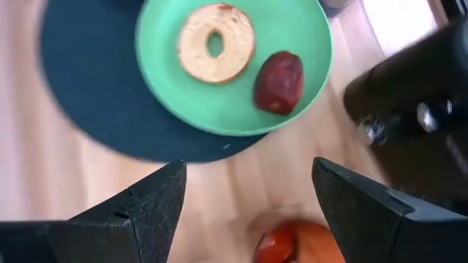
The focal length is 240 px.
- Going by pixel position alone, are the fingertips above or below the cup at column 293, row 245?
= above
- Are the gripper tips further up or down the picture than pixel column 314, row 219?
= up
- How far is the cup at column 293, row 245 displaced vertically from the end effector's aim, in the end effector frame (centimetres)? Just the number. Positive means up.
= -18.3
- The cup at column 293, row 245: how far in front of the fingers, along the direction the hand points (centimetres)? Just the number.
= 13.1
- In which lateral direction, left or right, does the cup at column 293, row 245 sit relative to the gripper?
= right
